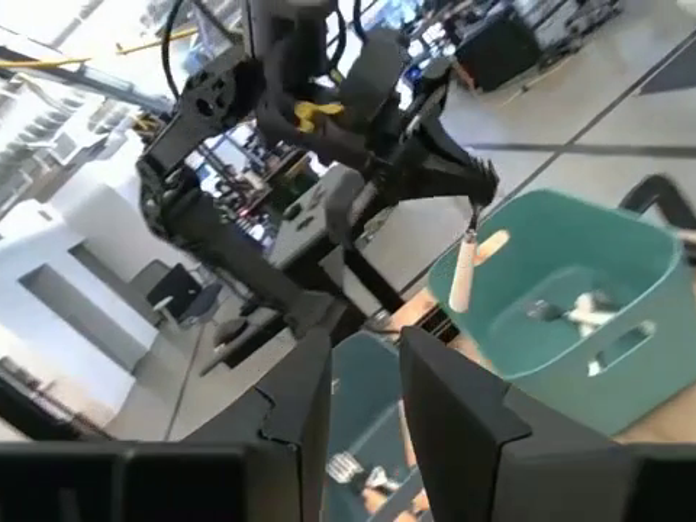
Question: For the surface at x=92, y=34 and the surface at x=74, y=312, whose distance to the camera is larger?
Answer: surface at x=74, y=312

Question: Verify: the surface at x=628, y=139 has smaller depth from the camera than the surface at x=45, y=222. Write 1 for yes and 0 for no.
Answer: 1

Question: Seen from the camera, which is farther off, the surface at x=109, y=326 or the surface at x=664, y=431?
Answer: surface at x=109, y=326

Question: What's the depth to the surface at x=412, y=282? I need it in m.
Answer: 2.86

